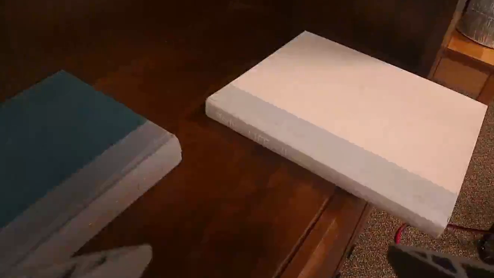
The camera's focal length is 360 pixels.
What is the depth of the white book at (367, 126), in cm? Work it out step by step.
Actual size: about 23.6 cm
Edge pixels: (249, 70), (465, 173)
Size in pixels = sqrt((465 - 249)^2 + (173 - 70)^2) = 239 px
Depth = focal length * actual size / size in pixels = 360 * 23.6 / 239 = 35.5 cm
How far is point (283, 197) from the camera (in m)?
0.30
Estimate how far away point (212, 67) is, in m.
0.42
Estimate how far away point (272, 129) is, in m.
0.33
